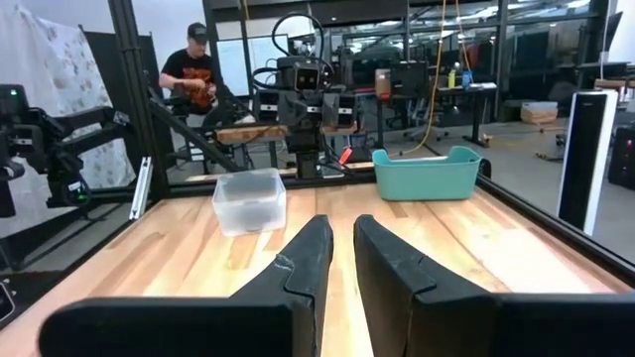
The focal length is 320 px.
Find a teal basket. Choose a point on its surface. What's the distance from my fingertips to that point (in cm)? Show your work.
Where the fingertips would meet: at (347, 230), depth ≈ 10.9 cm
Teal basket: at (431, 178), depth ≈ 61.0 cm
Forward = object depth − fingertip depth = 61.0 − 10.9 = 50.1 cm
Right of the fingertips ≈ 20.7 cm
Down from the fingertips ≈ -1.1 cm
Distance = √(forward² + right² + down²) = √(50.1² + 20.7² + (-1.1)²) = 54.2 cm
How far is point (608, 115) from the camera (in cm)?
148.4
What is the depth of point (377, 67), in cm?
383.5
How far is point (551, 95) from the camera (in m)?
4.465
